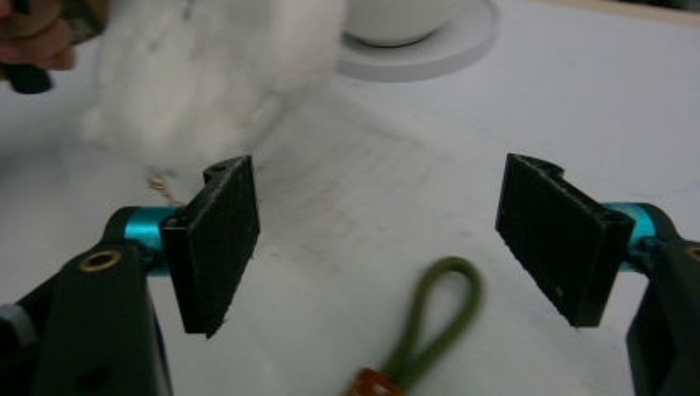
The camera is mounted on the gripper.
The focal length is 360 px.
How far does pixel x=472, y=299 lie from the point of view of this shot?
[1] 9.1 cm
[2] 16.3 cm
2
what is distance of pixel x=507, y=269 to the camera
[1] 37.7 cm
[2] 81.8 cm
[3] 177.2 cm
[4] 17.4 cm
4
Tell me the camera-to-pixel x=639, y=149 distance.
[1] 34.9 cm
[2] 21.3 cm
2
